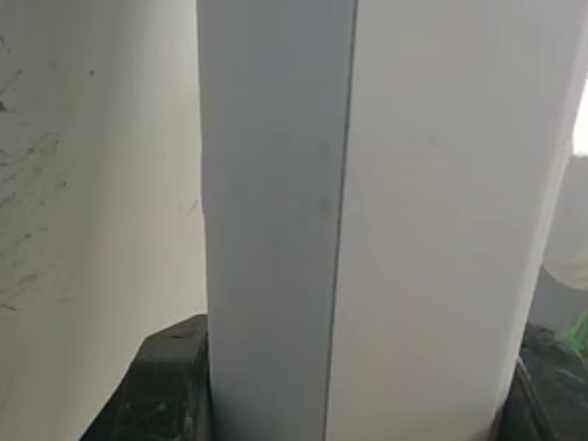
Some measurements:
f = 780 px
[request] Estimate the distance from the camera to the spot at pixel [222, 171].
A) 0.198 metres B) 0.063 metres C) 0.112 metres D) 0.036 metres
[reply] B
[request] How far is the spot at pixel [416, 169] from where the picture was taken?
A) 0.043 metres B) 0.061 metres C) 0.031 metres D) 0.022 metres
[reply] B
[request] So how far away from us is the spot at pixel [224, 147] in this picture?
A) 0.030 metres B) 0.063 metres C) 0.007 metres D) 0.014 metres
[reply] B
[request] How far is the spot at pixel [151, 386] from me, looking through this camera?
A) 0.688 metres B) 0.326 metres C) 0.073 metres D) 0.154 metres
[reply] C
